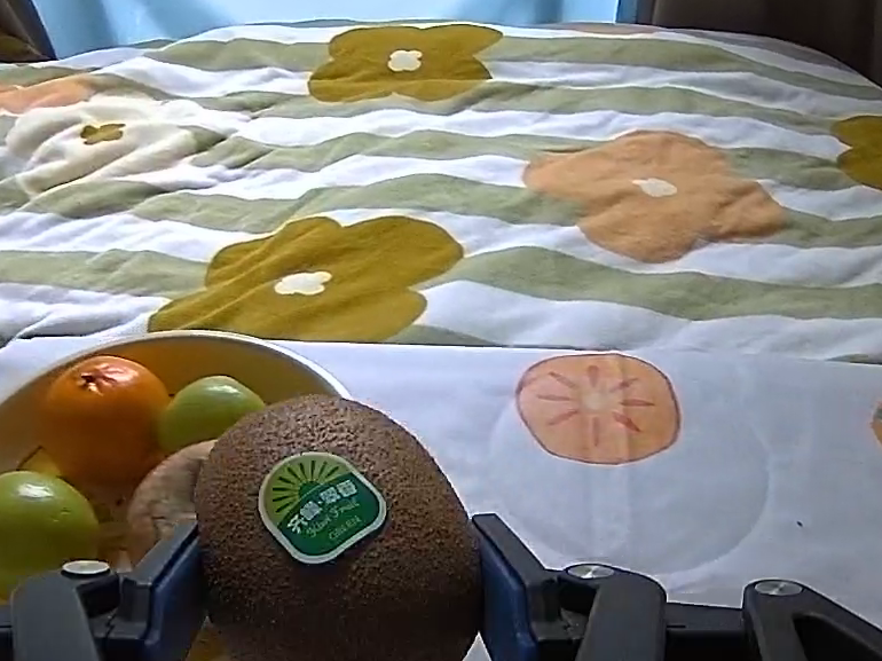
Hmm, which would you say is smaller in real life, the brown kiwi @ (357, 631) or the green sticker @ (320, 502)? green sticker
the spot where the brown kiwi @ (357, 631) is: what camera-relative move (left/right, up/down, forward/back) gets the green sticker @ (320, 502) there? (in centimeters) right: 0.6, down: 1.9, back: 0.7
